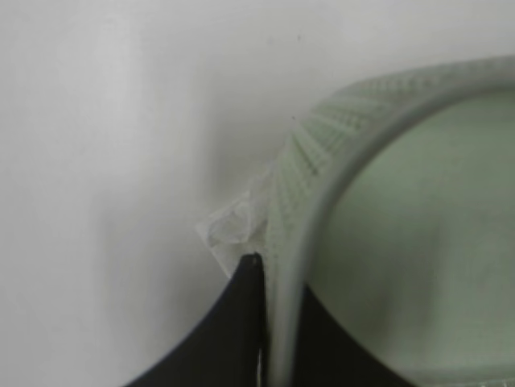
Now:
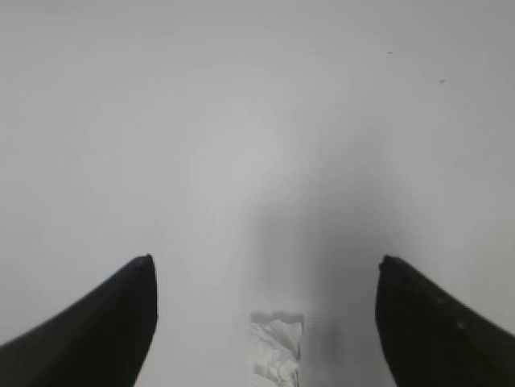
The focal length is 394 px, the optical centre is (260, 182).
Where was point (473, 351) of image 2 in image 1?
on the gripper
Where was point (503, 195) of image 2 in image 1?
out of view
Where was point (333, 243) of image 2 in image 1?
out of view
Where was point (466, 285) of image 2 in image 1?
out of view
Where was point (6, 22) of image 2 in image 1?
out of view
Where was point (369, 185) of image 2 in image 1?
out of view
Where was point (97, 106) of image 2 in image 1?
out of view
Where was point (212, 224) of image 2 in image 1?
out of view
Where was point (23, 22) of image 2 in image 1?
out of view
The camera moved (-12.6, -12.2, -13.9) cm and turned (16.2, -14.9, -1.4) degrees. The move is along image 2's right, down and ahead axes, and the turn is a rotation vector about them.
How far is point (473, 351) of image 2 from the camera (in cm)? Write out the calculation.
Same point in image 1: it moves with the camera, so can't triangulate
Depth by eye ~ 7.2 cm
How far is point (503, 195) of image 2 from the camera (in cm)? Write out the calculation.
Same point in image 1: out of view, so can't triangulate
Depth by eye ~ 31.8 cm
